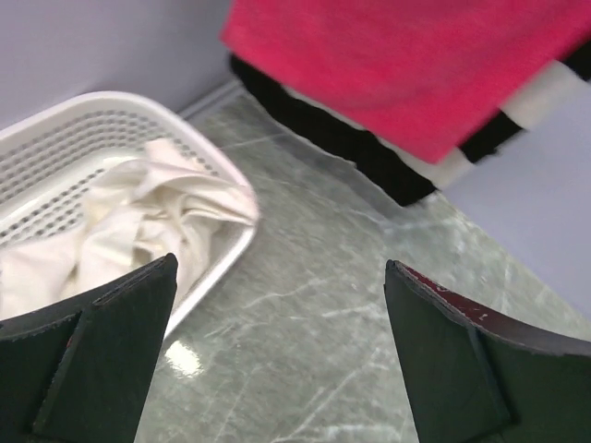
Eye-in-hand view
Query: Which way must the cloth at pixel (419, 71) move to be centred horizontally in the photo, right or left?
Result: Left.
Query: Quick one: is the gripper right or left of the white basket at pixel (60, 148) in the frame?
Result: Right.
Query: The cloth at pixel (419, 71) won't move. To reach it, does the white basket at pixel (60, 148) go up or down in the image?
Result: Up.
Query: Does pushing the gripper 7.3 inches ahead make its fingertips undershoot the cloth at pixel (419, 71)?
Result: Yes.
